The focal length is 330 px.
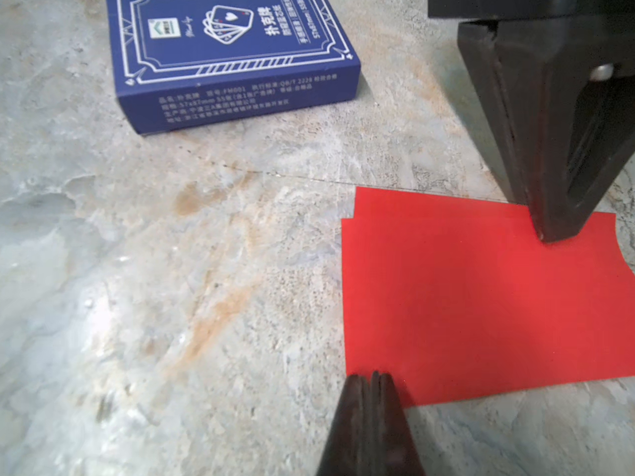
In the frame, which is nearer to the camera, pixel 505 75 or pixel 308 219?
pixel 505 75

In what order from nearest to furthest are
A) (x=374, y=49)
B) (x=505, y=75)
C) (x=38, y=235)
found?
1. (x=505, y=75)
2. (x=38, y=235)
3. (x=374, y=49)

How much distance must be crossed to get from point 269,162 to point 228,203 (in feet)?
0.07

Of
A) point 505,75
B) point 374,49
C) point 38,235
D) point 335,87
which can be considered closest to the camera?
point 505,75

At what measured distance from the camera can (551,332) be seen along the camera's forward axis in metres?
0.11

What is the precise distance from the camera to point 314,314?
112mm

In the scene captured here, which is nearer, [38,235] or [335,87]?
[38,235]

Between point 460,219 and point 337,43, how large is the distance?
0.09m

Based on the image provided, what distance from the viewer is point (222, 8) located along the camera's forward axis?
0.14m

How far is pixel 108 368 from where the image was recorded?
10.5cm

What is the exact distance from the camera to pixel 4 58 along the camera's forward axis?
0.495ft

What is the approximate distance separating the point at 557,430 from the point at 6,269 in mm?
175

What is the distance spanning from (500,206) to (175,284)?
0.12 metres

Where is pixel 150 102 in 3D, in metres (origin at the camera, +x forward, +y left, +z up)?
(0.126, 0.059, 0.046)

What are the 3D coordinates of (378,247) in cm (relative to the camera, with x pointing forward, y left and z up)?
(12.0, -2.3, -0.3)

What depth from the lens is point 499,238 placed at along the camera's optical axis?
123 millimetres

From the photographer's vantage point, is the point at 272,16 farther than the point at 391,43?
No

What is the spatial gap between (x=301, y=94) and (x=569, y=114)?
9.9 cm

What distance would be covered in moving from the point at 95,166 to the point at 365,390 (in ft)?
0.39

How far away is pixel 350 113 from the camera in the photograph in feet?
0.49

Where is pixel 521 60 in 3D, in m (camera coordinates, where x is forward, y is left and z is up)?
(0.078, -0.053, 0.043)

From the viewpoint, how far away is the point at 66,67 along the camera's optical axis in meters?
0.15

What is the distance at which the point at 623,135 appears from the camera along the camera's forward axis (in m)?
0.09
